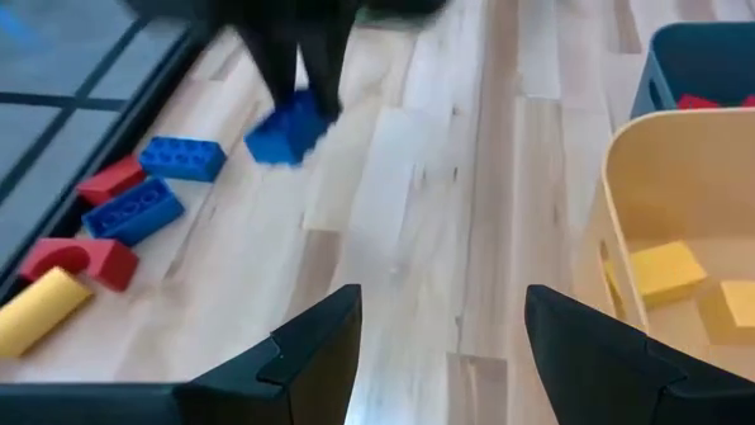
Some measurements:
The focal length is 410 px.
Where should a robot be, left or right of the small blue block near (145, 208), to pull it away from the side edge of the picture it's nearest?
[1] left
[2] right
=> [2] right
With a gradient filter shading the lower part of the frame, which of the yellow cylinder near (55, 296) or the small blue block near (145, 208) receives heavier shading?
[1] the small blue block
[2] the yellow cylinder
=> [2] the yellow cylinder
